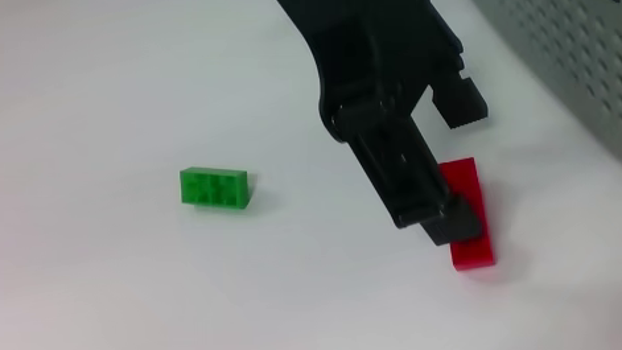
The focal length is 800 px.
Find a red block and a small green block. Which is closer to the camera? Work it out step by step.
Red block: pixel (472, 254), depth ≈ 30.9 cm
Small green block: pixel (205, 188), depth ≈ 37.4 cm
Depths: 30.9 < 37.4
Closer: red block
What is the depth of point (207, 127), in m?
0.421
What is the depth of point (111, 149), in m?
0.430
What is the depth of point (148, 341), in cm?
33.2
